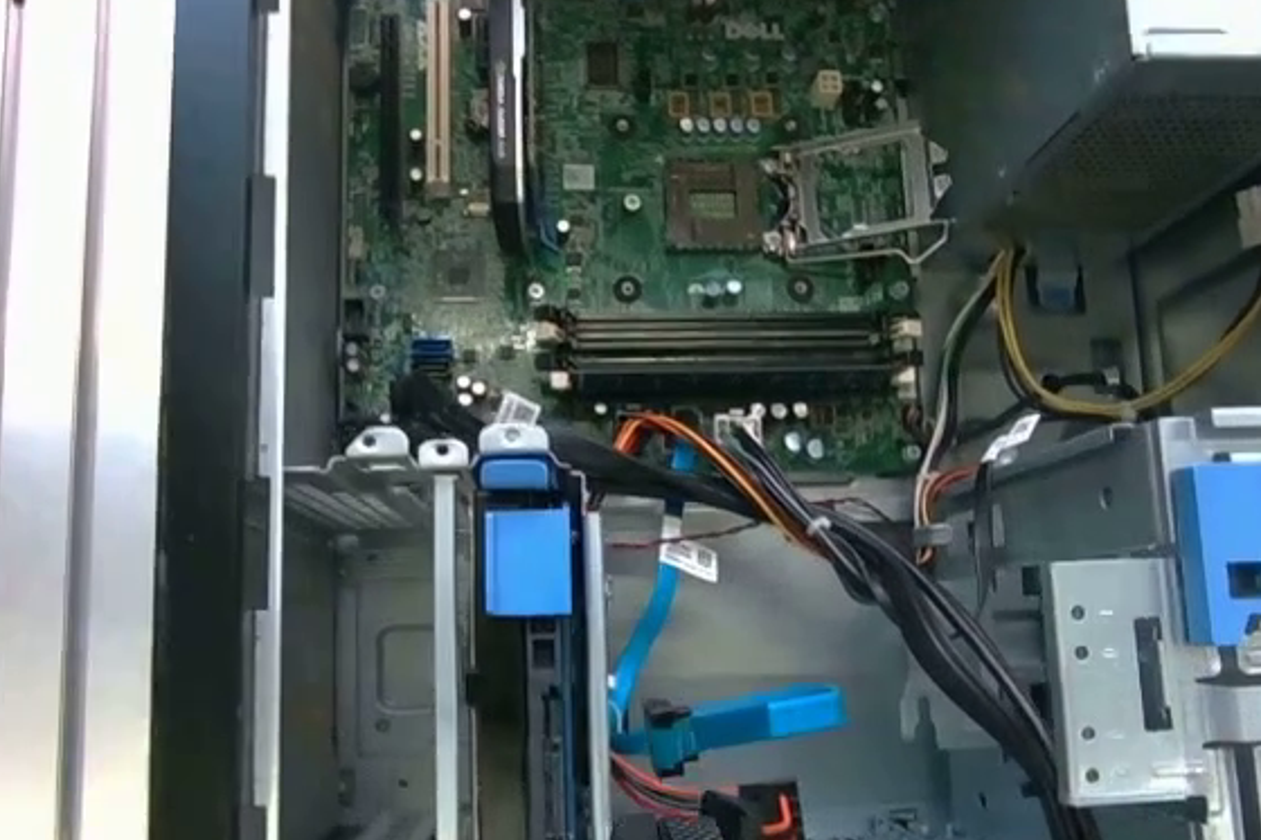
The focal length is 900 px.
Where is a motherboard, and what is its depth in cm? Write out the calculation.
Location: (640, 181)
Edge pixels: (346, 208), (931, 219)
Size in pixels = √((931 − 346)² + (219 − 208)²) = 585 px
Actual size ≈ 24.4 cm
Depth = focal length × actual size / size in pixels = 900 × 24.4 / 585 = 37.5 cm
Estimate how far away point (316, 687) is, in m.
0.332
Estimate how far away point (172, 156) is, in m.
0.214
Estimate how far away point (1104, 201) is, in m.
0.338
